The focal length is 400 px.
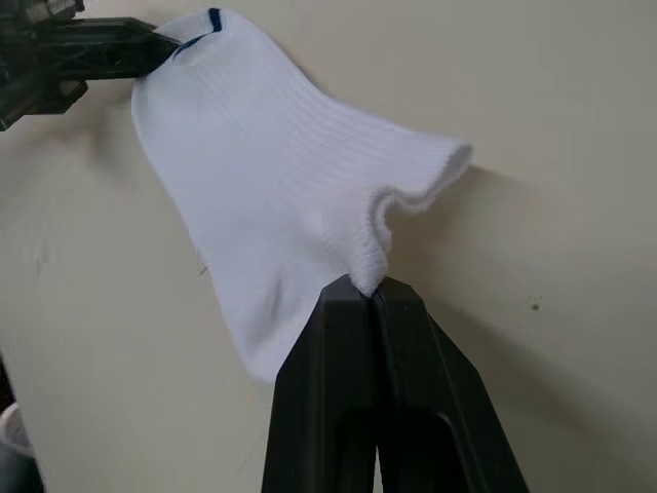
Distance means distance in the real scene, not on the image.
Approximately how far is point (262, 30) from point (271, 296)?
0.533 ft

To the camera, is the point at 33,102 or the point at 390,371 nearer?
the point at 390,371

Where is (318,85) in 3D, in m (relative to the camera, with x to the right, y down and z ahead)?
(-0.004, -0.069, 0.174)

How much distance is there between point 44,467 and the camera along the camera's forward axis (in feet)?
0.529

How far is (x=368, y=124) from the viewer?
144 millimetres

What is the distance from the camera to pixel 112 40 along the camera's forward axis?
206 millimetres

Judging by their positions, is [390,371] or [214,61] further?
[214,61]

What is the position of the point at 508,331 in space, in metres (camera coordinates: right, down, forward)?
(0.049, 0.024, 0.108)

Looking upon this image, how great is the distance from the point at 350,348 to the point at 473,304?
0.197ft

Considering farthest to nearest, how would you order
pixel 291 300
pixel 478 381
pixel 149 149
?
pixel 149 149 → pixel 291 300 → pixel 478 381

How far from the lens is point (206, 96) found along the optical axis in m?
0.194

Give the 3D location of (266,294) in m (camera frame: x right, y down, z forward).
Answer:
(-0.019, 0.016, 0.128)

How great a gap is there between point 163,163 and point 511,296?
162mm

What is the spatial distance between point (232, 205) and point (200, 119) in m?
0.059

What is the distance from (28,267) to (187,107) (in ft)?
0.429

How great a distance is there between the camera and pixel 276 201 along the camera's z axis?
0.145 m

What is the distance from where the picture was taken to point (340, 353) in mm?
65

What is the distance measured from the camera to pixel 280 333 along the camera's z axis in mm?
122

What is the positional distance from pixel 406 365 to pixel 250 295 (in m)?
0.078

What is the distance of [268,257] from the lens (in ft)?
0.444

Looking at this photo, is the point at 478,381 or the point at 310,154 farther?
the point at 310,154

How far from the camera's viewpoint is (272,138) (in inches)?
6.48

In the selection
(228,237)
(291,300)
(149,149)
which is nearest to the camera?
(291,300)
